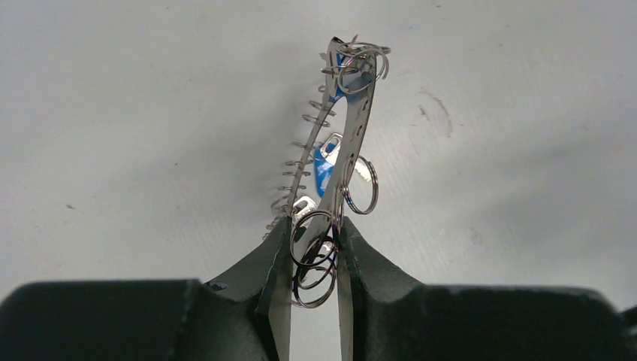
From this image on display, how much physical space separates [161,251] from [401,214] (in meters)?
0.20

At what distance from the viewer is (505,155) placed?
26.9 cm

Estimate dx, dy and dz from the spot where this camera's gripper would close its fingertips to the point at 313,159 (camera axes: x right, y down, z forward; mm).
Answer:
(-6, -38, 114)

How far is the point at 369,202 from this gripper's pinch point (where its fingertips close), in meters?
0.13

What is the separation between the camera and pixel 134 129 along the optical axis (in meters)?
0.26

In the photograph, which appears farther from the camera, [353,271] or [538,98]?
[538,98]

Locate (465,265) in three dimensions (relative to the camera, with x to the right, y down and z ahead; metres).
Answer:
(0.121, 0.069, 0.275)

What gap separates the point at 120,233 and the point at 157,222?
32 millimetres

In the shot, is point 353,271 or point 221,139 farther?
point 221,139

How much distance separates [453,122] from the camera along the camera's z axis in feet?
0.88

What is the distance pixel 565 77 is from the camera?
0.27 meters

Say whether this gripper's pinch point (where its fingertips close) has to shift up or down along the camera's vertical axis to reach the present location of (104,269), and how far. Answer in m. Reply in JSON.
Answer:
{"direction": "down", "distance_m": 0.053}

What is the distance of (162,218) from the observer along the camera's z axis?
0.874ft

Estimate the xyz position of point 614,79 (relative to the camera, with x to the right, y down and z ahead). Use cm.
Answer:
(24.3, -8.6, 26.7)

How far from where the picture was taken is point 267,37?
258 millimetres

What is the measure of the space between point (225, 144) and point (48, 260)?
178 millimetres

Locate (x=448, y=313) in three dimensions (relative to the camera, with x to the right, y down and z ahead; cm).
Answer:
(1.2, 1.3, 3.2)

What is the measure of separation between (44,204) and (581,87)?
1.487 feet

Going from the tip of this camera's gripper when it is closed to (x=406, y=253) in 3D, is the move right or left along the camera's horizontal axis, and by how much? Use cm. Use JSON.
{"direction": "right", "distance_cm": 7.2}

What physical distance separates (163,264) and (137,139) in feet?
0.34

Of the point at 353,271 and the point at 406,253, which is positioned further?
the point at 406,253

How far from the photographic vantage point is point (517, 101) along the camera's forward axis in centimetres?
26.7

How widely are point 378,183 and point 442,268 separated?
0.09 m

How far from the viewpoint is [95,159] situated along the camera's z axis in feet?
0.86

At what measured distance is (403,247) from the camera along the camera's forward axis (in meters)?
0.27
